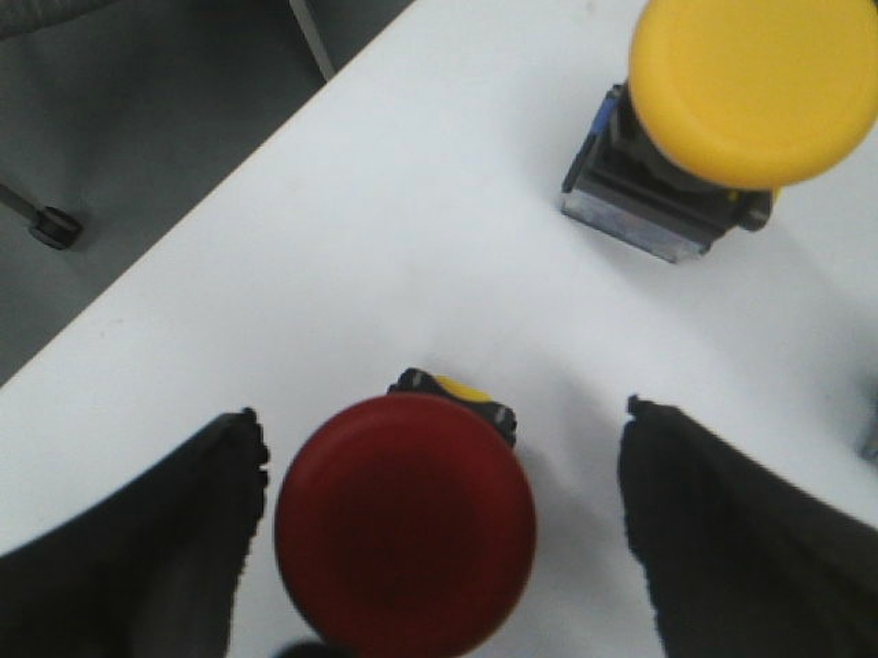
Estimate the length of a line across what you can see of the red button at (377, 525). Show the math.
Physical size ≈ 3.7 cm
Edge pixels: (276, 525), (534, 525)
Size in the image = 534 - 276 = 258 px
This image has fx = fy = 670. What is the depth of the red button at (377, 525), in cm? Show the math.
Depth = focal length · physical size / size in the image = 670 · 3.7 / 258 = 9.6 cm
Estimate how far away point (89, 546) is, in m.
0.073
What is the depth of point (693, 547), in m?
0.093
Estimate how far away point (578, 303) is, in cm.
17.3
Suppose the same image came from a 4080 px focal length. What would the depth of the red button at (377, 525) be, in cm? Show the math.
Depth = focal length · physical size / size in the image = 4080 · 3.7 / 258 = 58.5 cm
